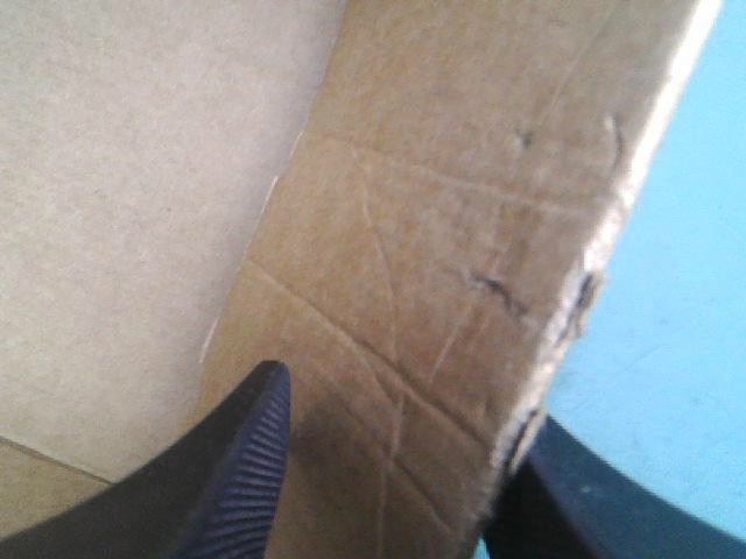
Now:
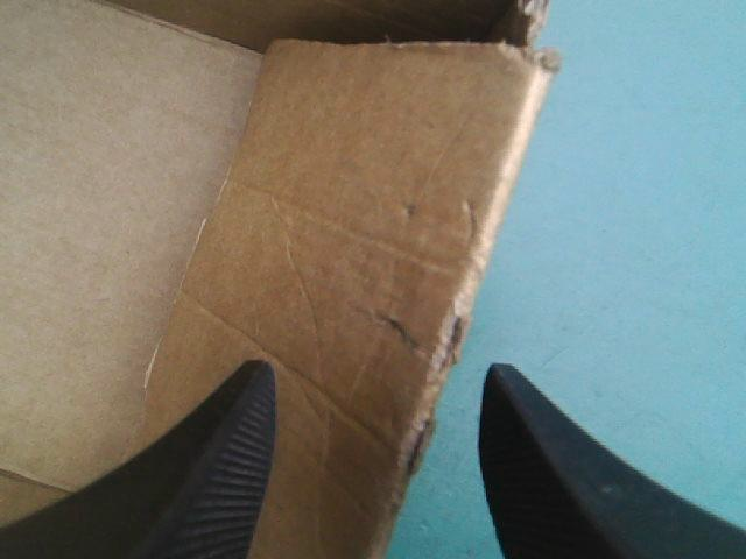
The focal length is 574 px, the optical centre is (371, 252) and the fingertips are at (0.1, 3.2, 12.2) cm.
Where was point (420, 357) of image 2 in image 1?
[529, 327]
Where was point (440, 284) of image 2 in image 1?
[563, 231]
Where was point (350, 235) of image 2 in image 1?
[442, 180]
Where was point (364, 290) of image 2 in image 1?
[456, 246]
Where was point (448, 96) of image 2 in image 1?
out of view
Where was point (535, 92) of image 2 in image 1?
out of view
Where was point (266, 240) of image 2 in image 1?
[341, 194]
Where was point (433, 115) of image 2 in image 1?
[566, 10]
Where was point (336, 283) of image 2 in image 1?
[421, 239]
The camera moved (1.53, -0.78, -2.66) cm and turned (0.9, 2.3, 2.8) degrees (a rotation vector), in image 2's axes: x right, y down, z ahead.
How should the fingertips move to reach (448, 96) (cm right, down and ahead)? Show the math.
Match in image 1: out of view, so can't triangulate
Estimated depth: about 12.4 cm
Right of the camera = (x - centre x) * depth / focal length = (448 - 371) * 12.4 / 574 = 1.7 cm
Down from the camera = (y - centre y) * depth / focal length = (96 - 252) * 12.4 / 574 = -3.4 cm
From the fingertips = (right, down, depth) - fingertips = (1.7, -3.4, 12.4) - (0.1, 3.2, 12.2) = (1.6, -6.6, 0.2) cm
Would the fingertips close on that exact spot? no
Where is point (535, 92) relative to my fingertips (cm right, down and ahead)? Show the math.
Match in image 1: out of view, so can't triangulate
Estimated depth: about 11.1 cm
Right of the camera = (x - centre x) * depth / focal length = (535 - 371) * 11.1 / 574 = 3.2 cm
Down from the camera = (y - centre y) * depth / focal length = (92 - 252) * 11.1 / 574 = -3.1 cm
From the fingertips = (right, down, depth) - fingertips = (3.2, -3.1, 11.1) - (0.1, 3.2, 12.2) = (3.1, -6.3, -1.1) cm
Would the fingertips close on that exact spot? no
